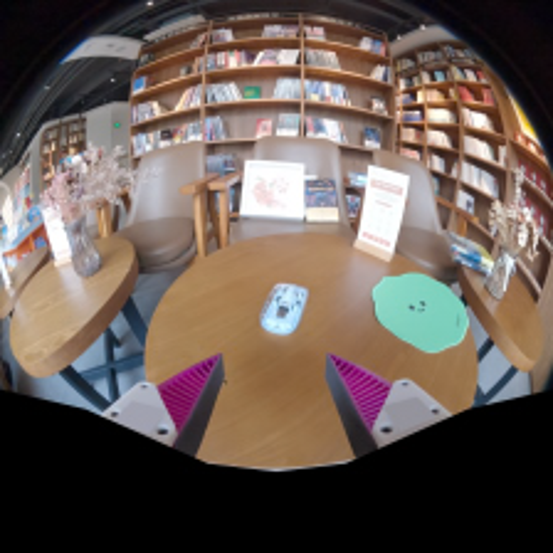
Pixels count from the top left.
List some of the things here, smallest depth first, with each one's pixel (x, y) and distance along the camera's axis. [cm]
- green mouse pad: [423, 312]; 33.7 cm
- white sign stand: [386, 193]; 43.3 cm
- brown leather chair: [420, 240]; 86.7 cm
- brown leather chair: [166, 225]; 91.7 cm
- white framed picture: [270, 188]; 96.7 cm
- brown leather chair: [319, 156]; 97.3 cm
- dark blue book: [371, 134]; 159.8 cm

